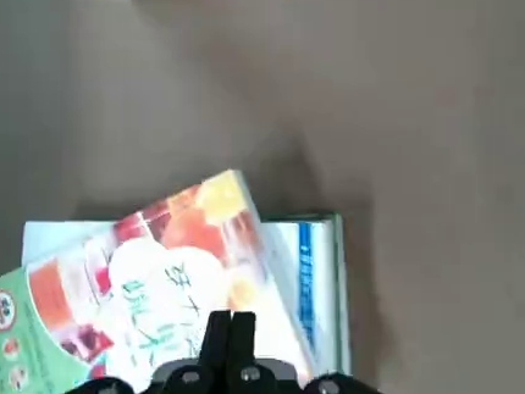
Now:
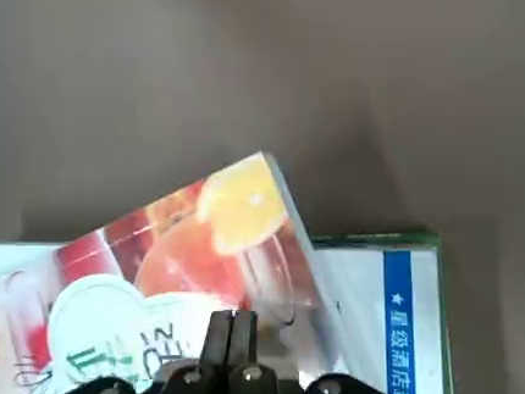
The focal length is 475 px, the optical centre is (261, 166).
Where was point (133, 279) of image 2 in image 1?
[160, 240]
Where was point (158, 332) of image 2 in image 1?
[174, 269]
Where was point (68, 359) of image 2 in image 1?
[123, 286]
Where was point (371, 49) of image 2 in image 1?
[303, 100]
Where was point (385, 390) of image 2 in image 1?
[298, 296]
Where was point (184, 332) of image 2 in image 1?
[189, 268]
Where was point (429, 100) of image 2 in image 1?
[336, 133]
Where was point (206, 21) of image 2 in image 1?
[199, 76]
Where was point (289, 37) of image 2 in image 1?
[253, 89]
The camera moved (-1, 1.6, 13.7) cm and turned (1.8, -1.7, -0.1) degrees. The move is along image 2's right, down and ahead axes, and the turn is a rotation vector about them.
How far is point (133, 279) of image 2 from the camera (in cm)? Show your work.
Same point in image 1: (160, 240)
Lens distortion: small
Without the rotation = (160, 240) rotated by (-1.8, 1.7, 0.1) degrees = (174, 255)
Parallax in x = 174 - 133 = 41 px
Pixels from centre = 174 - 261 = -87 px
Depth = (focal length * move right - pixels from centre * move ahead) / parallax = (475 * (-1) - (-87) * 13.7) / 41 = (-475 - (-1191.9)) / 41 = 716.9 / 41 = 17.5 cm
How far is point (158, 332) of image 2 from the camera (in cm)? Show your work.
Same point in image 1: (174, 269)
Lens distortion: small
Without the rotation = (174, 269) rotated by (-1.8, 1.7, 0.1) degrees = (188, 284)
Parallax in y = 284 - 332 = -48 px
Pixels from centre = 284 - 166 = 118 px
Depth = (focal length * move down - pixels from centre * move ahead) / parallax = (475 * 1.6 - 118 * 13.7) / (-48) = (760 - 1616.6) / (-48) = -856.6 / (-48) = 17.8 cm
